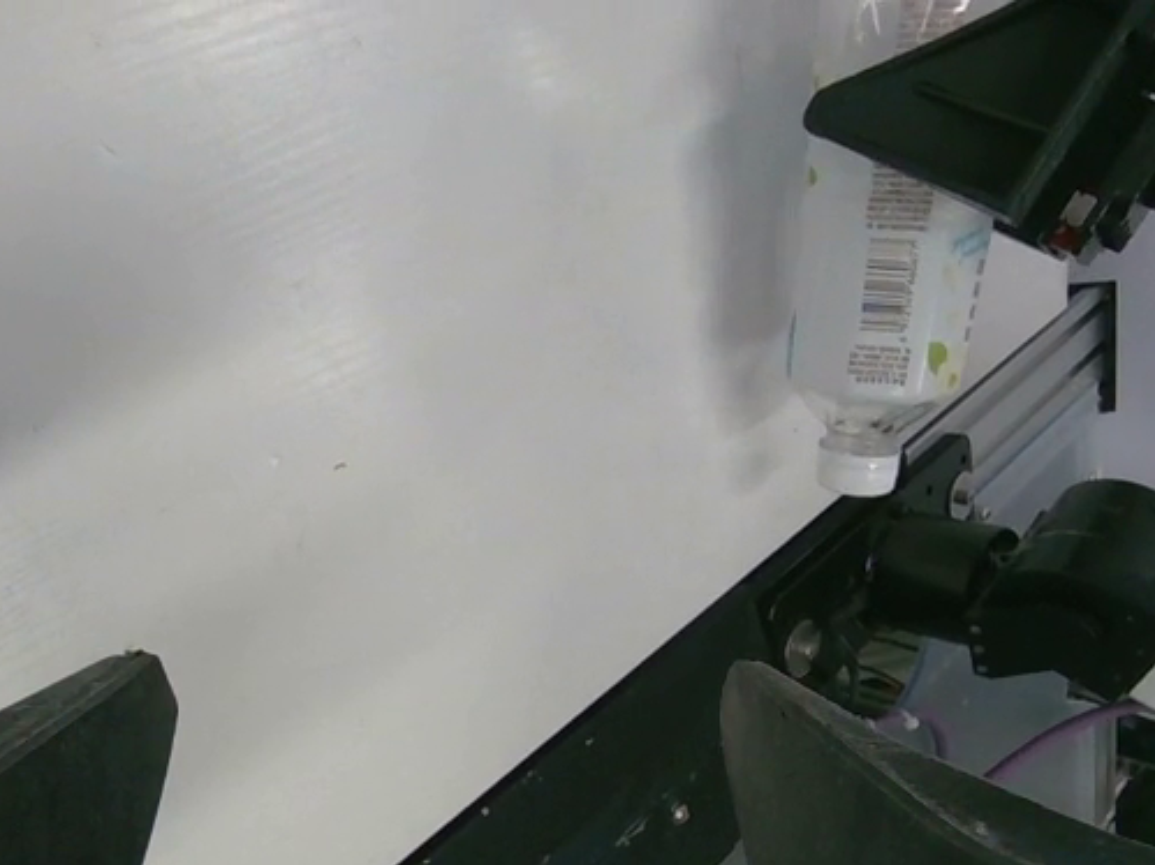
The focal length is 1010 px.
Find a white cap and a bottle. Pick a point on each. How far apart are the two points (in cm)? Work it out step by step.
White cap: at (852, 472), depth ≈ 39.1 cm
Bottle: at (892, 241), depth ≈ 33.8 cm
Gap across the image ≈ 7.4 cm
Depth gap = 39.1 − 33.8 = 5.3 cm
Straight-line distance = √(gap across the image² + depth gap²) = √(7.4² + 5.3²) = 9.1 cm
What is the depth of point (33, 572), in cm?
26.3
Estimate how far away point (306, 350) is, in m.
0.302
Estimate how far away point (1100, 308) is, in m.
0.673
